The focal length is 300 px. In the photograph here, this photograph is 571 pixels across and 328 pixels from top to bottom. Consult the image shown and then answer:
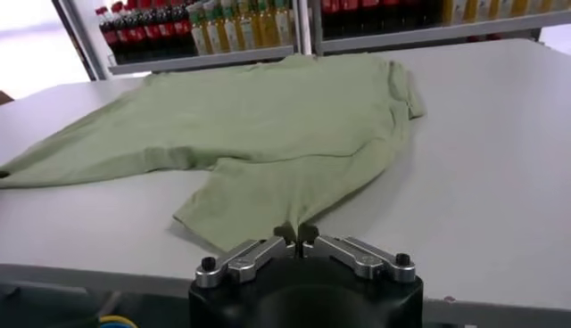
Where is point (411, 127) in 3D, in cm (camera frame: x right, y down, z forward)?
(14.9, -4.8, 35.7)

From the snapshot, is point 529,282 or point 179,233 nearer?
point 529,282

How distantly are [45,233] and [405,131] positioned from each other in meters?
0.395

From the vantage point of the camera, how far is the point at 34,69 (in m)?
2.242

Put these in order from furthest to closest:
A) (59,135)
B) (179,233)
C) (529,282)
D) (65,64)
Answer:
(65,64) > (59,135) > (179,233) > (529,282)

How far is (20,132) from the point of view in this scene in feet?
1.829

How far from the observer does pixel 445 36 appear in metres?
1.045

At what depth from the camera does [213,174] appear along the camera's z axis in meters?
0.301

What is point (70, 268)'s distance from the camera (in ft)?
0.804

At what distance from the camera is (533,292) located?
0.577 feet

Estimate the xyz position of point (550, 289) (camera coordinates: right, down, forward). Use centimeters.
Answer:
(15.6, 7.3, 17.6)

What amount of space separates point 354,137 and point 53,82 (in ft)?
9.129

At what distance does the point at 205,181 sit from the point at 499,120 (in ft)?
1.130

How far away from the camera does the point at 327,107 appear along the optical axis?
0.430m

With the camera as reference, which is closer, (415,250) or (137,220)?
(415,250)

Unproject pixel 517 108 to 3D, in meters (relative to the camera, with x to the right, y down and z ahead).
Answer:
(0.281, -0.073, 0.359)

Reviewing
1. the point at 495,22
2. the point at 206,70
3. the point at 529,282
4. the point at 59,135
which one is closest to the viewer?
the point at 529,282

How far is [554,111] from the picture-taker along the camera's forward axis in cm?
34.2

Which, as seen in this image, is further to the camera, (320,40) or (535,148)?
(320,40)

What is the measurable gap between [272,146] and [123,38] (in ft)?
4.236

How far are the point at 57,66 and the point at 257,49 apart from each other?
1.907 meters

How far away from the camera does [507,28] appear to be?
3.253ft

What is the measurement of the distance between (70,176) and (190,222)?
0.223 metres
